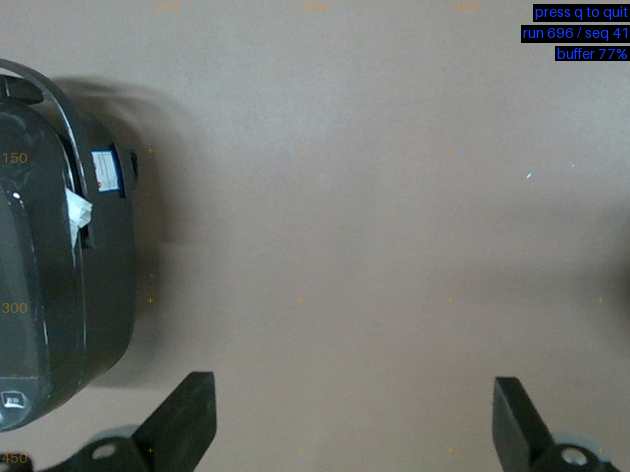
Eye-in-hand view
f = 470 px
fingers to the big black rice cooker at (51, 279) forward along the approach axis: 28.7 cm
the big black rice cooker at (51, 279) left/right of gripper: left
